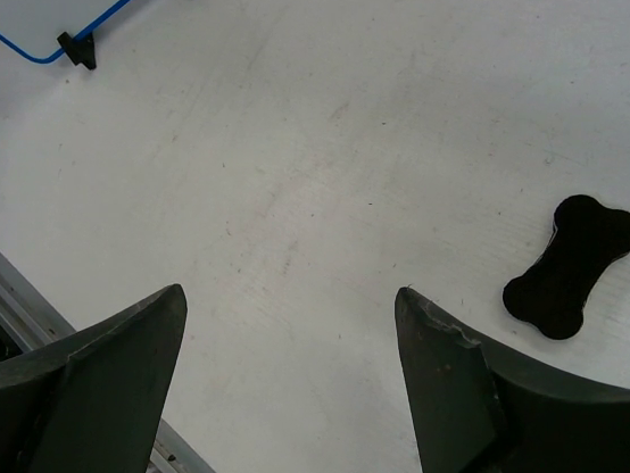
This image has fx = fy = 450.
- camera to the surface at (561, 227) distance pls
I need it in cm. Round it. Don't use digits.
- Twenty-three centimetres.
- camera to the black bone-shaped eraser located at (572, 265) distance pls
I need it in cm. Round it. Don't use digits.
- Twenty-two centimetres.
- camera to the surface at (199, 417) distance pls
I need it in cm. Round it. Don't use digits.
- Thirty-three centimetres.
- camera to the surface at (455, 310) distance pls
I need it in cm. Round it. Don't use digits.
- Twenty-six centimetres.
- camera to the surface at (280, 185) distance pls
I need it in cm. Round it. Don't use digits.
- Thirty-four centimetres.
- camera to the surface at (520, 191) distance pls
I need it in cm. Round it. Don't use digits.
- Twenty-six centimetres.
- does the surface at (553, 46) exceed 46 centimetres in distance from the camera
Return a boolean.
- False
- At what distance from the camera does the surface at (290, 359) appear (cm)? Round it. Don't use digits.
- Thirty-one centimetres.
